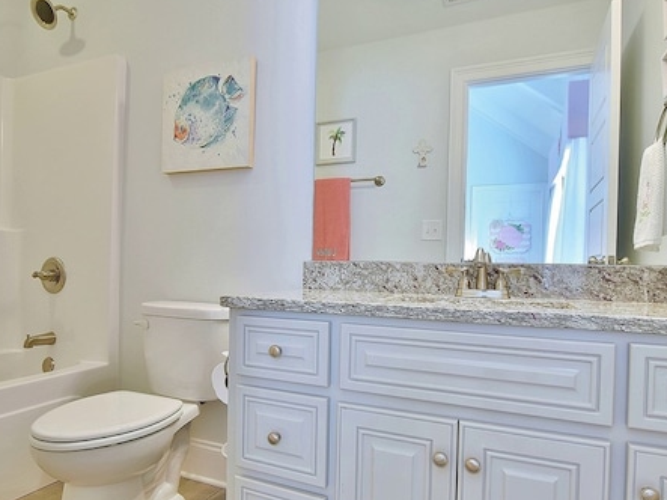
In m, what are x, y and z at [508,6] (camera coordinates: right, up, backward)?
(0.54, 0.77, -1.52)

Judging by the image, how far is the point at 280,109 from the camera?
179cm

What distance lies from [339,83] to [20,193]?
5.86ft

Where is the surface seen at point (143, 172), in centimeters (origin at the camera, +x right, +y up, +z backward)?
(-88, 36, -204)

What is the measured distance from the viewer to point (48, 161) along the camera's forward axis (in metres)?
2.19

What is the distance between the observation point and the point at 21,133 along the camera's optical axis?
2.28m

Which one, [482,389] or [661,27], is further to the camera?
[661,27]

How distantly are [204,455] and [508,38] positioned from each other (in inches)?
77.0

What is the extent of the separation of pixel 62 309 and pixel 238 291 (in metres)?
0.98

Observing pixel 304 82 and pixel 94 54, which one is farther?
pixel 94 54

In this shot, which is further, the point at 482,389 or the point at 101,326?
the point at 101,326

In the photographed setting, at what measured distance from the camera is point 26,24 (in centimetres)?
241

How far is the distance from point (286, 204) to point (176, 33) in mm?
958

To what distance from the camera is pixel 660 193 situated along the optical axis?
1.28 m

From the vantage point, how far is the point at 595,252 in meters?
1.41

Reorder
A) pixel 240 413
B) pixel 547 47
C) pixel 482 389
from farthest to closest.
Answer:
pixel 547 47 > pixel 240 413 > pixel 482 389

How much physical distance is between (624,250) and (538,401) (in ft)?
2.20

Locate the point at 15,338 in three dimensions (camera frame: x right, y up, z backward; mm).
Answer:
(-1655, -458, -2210)

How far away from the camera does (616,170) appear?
140 cm

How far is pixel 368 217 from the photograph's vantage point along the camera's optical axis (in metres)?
1.66

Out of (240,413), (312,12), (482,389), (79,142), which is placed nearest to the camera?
(482,389)

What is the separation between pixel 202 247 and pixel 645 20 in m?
1.65

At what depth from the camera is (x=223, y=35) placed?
75.0 inches
